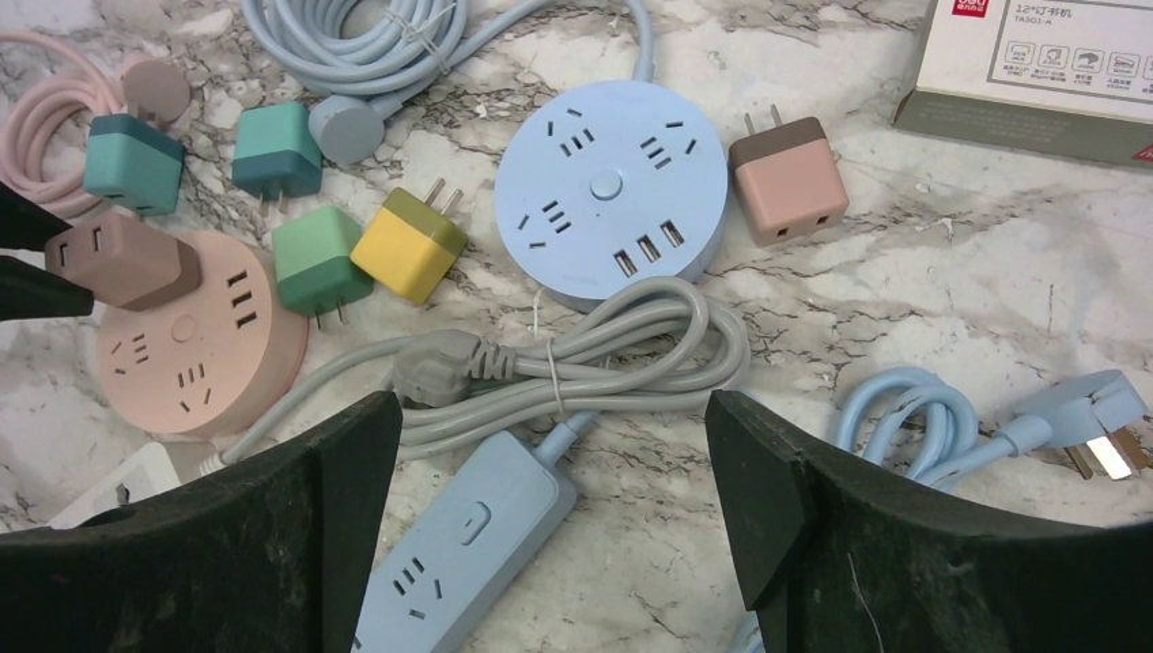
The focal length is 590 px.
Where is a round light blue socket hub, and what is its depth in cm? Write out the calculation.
Position in the image: (613, 173)
Edge pixels: (498, 223), (723, 159)
Size in the image = sqrt((723 - 498)^2 + (223 - 159)^2) = 234 px
Real size: about 10.6 cm
Distance = focal length * real size / size in the image = 590 * 10.6 / 234 = 26.7 cm
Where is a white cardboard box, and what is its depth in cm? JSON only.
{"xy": [1031, 75], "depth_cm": 23.3}
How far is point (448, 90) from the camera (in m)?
0.332
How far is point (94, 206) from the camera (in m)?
0.368
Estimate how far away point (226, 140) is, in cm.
36.0
